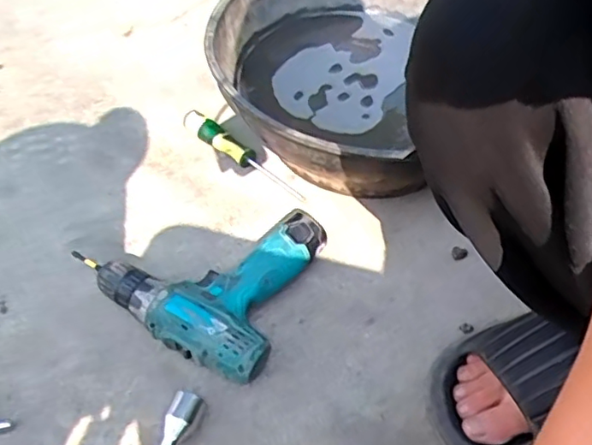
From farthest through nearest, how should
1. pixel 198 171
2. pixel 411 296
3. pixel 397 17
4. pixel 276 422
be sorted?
pixel 397 17 > pixel 198 171 > pixel 411 296 > pixel 276 422

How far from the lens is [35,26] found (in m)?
0.81

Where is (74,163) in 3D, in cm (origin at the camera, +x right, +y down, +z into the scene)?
(-25.7, -6.8, 70.0)

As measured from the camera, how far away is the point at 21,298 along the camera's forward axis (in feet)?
1.94

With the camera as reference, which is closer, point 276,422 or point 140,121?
point 276,422

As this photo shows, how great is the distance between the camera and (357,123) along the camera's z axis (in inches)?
27.39

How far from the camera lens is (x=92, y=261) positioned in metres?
0.60

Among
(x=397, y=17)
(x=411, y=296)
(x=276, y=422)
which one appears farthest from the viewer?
(x=397, y=17)

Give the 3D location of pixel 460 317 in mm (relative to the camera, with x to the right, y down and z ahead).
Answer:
(164, 94, 603)

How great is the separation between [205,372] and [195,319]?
0.06 meters

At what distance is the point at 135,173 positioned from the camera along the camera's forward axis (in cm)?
70.2

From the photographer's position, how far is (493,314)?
1.964 ft

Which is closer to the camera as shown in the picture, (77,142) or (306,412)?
(306,412)

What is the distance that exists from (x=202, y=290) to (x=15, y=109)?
35.7 cm

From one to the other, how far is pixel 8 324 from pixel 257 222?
0.27m

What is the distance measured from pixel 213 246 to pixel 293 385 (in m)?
0.18

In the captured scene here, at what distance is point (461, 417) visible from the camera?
0.52 m

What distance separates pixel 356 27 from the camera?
31.78 inches

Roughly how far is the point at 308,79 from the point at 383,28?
0.15m

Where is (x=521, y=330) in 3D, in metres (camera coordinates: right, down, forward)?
(0.200, 0.096, 0.536)

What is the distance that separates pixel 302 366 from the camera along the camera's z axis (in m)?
0.57

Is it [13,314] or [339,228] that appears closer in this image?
[13,314]

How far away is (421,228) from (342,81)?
0.20 m
